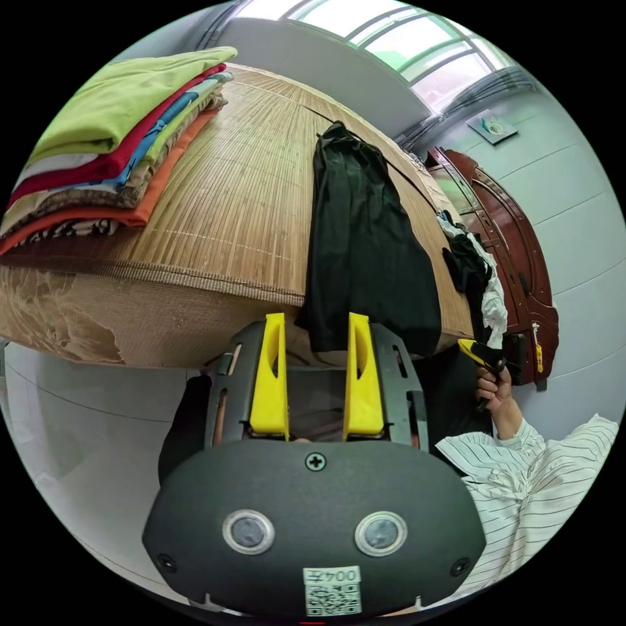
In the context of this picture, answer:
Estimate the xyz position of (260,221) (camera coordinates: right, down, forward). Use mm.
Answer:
(-87, -157, 265)

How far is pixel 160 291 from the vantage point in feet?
0.578

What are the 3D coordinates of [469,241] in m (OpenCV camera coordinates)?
(1.158, -0.578, 1.013)

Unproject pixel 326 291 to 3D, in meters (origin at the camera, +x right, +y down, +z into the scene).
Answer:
(0.018, -0.043, 0.283)

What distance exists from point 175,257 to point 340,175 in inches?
18.08

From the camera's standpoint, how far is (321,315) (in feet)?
0.882

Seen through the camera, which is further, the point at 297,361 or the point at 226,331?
the point at 297,361

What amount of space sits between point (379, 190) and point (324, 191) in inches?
12.16

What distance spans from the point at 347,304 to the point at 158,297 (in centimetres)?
28.3

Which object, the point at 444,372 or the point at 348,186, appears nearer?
the point at 348,186

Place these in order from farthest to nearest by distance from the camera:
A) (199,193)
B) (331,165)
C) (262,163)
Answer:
(331,165) > (262,163) > (199,193)

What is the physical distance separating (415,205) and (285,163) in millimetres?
847

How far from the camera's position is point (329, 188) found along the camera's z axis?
374 millimetres

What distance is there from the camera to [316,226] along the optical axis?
31.4 centimetres

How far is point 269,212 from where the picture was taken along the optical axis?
28.0 centimetres

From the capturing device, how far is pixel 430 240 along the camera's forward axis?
77.1 cm

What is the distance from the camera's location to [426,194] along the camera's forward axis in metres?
1.215

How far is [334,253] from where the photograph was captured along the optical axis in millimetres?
313

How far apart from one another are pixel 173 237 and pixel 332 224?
28.0 centimetres

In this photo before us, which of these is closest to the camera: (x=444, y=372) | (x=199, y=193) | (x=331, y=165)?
(x=199, y=193)

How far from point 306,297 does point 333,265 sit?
0.081 metres

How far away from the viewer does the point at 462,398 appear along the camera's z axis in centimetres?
55.0

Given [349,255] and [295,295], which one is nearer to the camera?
[295,295]
